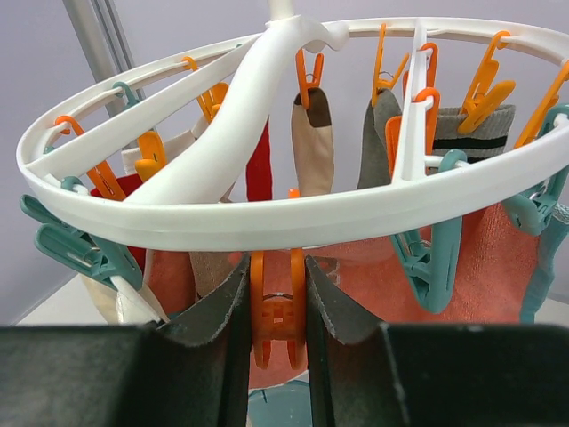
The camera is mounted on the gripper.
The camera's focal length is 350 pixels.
Q: What's the range from the camera to the coral cloth at x=498, y=268? Measure in cm.
A: 25.7
Q: what is distance of the orange clip at x=277, y=311 to the camera
Measure in cm.
A: 12.6
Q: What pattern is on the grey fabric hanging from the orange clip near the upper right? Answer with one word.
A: Striped
Q: What distance separates point x=80, y=289 from the camera? Measure in cm.
A: 70.5
Q: Point x=134, y=155: more than 48 centimetres from the lens or not? True or false?
A: false
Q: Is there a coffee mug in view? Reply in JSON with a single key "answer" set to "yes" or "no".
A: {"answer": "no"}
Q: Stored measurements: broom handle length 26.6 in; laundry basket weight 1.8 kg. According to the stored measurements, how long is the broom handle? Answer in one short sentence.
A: The broom handle is 26.6 in long.
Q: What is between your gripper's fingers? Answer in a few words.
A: An orange plastic clip
